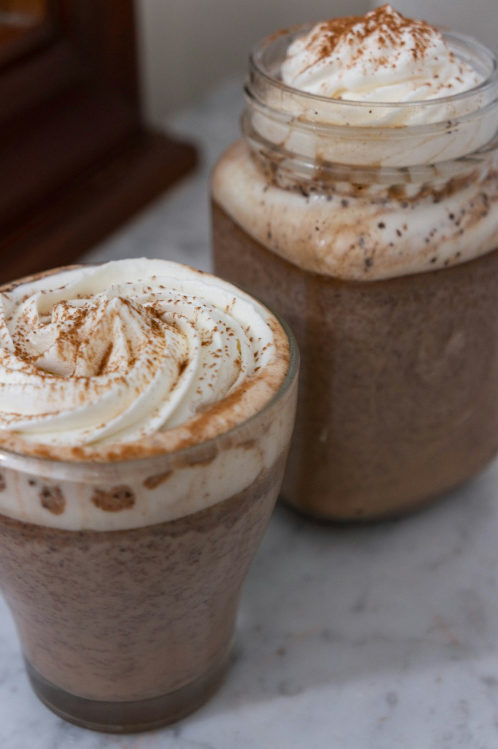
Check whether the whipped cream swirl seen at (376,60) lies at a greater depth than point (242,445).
Yes

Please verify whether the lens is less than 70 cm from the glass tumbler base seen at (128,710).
Yes

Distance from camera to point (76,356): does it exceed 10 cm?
Yes

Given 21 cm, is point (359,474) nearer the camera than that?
No

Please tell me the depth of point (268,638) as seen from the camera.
About 36.9 cm

